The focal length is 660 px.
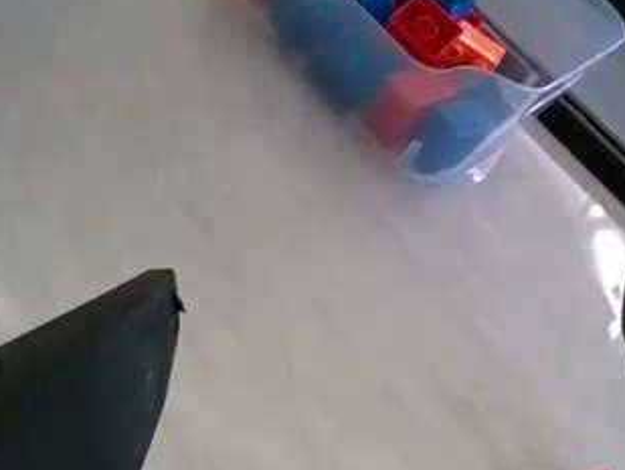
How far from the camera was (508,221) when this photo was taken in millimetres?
347

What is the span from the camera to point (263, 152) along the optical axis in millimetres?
305

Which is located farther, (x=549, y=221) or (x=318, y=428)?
(x=549, y=221)

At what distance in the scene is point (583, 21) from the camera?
1.184 feet

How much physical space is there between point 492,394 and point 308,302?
0.290 feet

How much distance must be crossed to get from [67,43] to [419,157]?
0.566ft

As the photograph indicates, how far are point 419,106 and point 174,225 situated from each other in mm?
124

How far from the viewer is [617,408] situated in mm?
305

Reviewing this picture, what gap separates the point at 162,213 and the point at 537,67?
25.9 cm

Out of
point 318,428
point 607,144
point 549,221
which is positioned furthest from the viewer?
point 607,144

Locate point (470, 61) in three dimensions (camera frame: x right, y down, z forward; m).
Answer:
(0.088, -0.096, 0.358)

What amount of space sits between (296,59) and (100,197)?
0.452ft

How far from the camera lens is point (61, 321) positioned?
0.086 meters

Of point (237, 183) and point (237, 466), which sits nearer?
point (237, 466)

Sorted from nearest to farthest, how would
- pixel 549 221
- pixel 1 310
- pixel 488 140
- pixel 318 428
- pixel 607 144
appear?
1. pixel 1 310
2. pixel 318 428
3. pixel 488 140
4. pixel 549 221
5. pixel 607 144

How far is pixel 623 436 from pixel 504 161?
6.20 inches

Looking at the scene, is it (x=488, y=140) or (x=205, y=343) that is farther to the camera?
(x=488, y=140)

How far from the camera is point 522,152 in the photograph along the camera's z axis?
38.6cm

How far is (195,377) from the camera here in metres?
0.236

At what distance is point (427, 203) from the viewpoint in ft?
1.080

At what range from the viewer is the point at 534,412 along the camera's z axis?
28.5 centimetres

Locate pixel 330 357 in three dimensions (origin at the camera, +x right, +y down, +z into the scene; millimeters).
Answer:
(7, 47, 261)

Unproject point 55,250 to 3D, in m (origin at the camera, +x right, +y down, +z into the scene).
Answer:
(-0.092, 0.005, 0.242)
